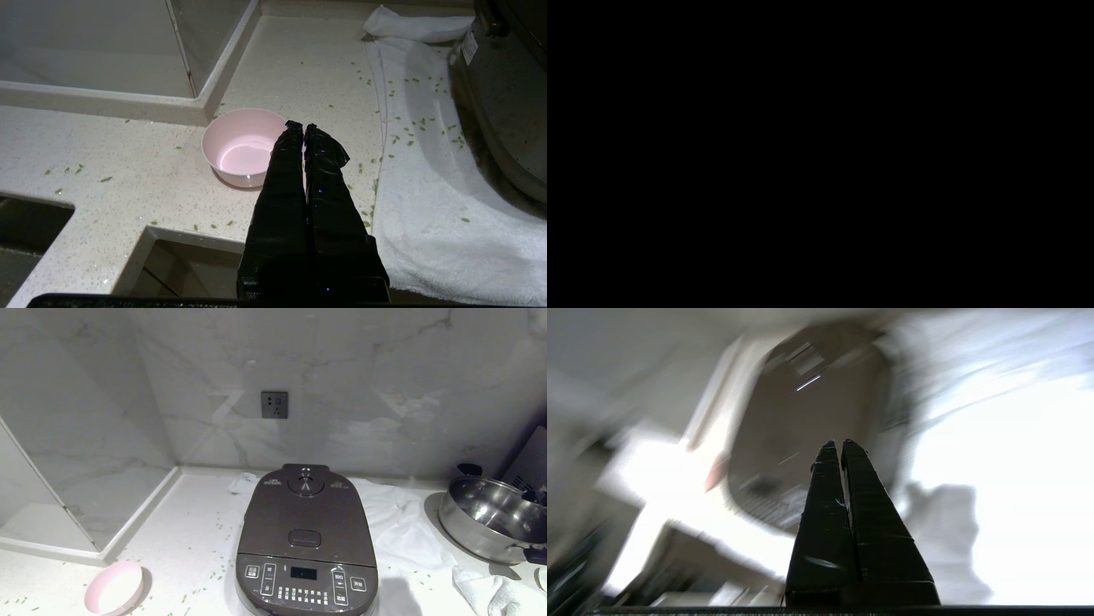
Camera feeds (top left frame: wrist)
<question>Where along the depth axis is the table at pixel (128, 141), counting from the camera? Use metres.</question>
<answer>0.431 m</answer>
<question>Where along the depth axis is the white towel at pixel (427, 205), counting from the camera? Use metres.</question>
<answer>0.355 m</answer>
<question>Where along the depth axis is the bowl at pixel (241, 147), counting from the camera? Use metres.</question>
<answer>0.418 m</answer>
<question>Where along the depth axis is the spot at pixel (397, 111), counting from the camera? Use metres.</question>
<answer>0.466 m</answer>
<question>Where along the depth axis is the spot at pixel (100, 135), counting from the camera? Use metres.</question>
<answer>0.440 m</answer>
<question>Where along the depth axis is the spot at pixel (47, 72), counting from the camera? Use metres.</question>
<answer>0.439 m</answer>
